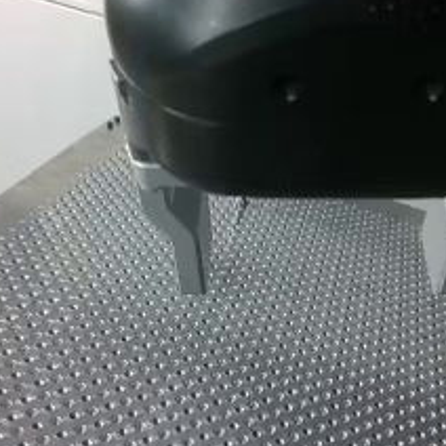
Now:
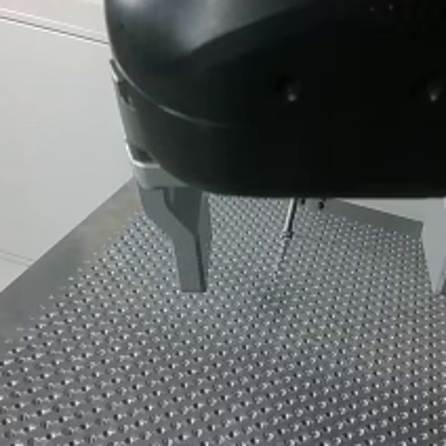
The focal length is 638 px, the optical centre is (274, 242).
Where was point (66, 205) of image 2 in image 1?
[20, 174]
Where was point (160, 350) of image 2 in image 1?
[94, 315]
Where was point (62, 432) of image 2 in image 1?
out of view
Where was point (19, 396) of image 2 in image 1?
out of view
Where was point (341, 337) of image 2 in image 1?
[290, 308]
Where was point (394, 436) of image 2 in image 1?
[338, 409]
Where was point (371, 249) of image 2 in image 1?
[327, 221]
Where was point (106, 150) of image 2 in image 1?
[63, 118]
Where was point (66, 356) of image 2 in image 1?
out of view
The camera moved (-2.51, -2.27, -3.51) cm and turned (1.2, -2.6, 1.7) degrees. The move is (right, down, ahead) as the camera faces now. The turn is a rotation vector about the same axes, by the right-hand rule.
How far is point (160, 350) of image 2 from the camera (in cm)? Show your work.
Same point in image 1: (94, 315)
Lens distortion: small
With the camera's turn undone = (94, 315) rotated by (-1.2, 2.6, -1.7) degrees = (127, 332)
Shift in x = 127 - 160 = -33 px
Pixels from centre = 127 - 274 = -147 px
Depth = (focal length × move right - pixels from centre × move ahead) / shift = (638 × (-2.51) - (-147) × (-3.51)) / (-33) = (-1601.38 - 515.97) / (-33) = -2117.35 / (-33) = 64.2 cm
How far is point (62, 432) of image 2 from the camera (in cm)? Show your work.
Same point in image 1: out of view, so can't triangulate
Depth by eye ≈ 53.2 cm
